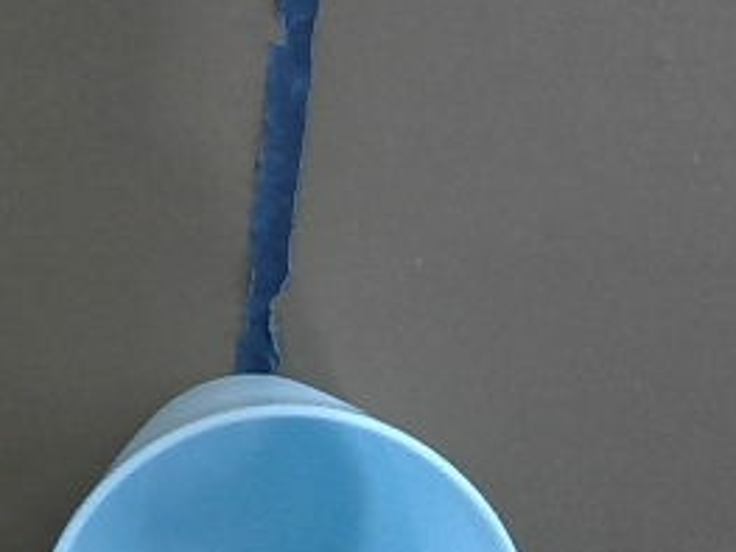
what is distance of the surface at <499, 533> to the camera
21.6 cm, roughly.
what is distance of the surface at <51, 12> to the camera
26.4 cm, roughly.
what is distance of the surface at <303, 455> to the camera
27.2 cm, roughly.
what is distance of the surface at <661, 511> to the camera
29.5 cm, roughly.
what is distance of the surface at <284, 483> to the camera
27.2 cm, roughly.
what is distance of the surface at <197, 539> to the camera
27.0 cm, roughly.
